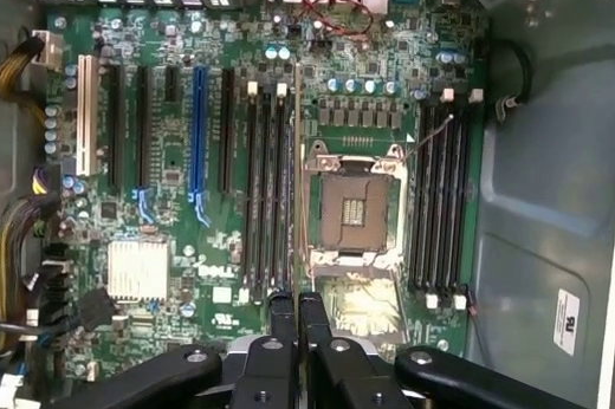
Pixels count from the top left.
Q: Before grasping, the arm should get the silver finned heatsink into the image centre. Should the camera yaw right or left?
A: left
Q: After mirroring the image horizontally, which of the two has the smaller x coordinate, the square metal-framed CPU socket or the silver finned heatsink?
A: the square metal-framed CPU socket
